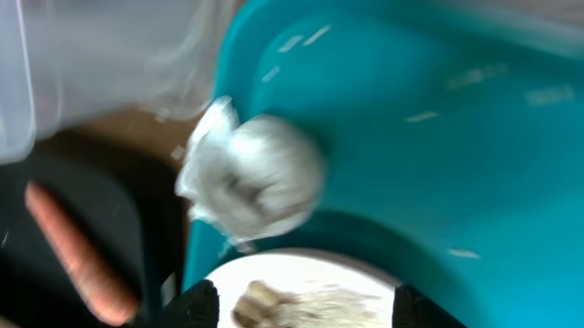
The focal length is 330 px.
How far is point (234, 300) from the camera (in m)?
0.211
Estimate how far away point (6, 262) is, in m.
0.327
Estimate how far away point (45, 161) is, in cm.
25.1
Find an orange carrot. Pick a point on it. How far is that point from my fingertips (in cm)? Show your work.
Where the fingertips would meet: pixel (303, 298), depth ≈ 9.5 cm
Orange carrot: pixel (111, 302), depth ≈ 24.3 cm
Ahead = object depth - fingertip depth = 24.3 - 9.5 = 14.8 cm
Right of the fingertips ≈ -14.5 cm
Down from the fingertips ≈ 5.6 cm
Total distance = sqrt(ahead^2 + right^2 + down^2) = sqrt(14.8^2 + (-14.5)^2 + 5.6^2) = 21.5 cm
